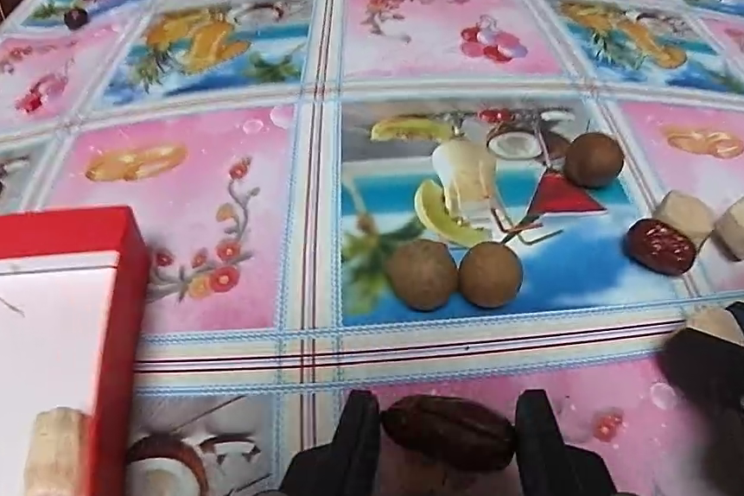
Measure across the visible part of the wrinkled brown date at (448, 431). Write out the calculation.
Real span ≈ 1.6 cm
Opposite edges: (436, 462), (462, 398)
Apparent span = sqrt((462 - 436)^2 + (462 - 398)^2) = 69 px
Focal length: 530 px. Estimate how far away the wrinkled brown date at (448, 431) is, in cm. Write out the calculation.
Depth = focal length * real span / apparent span = 530 * 1.6 / 69 = 12.3 cm
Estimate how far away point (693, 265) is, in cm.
19.0
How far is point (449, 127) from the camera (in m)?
0.241
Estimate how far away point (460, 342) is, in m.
0.173
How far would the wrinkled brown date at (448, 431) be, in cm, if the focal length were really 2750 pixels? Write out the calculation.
Depth = focal length * real span / apparent span = 2750 * 1.6 / 69 = 63.8 cm
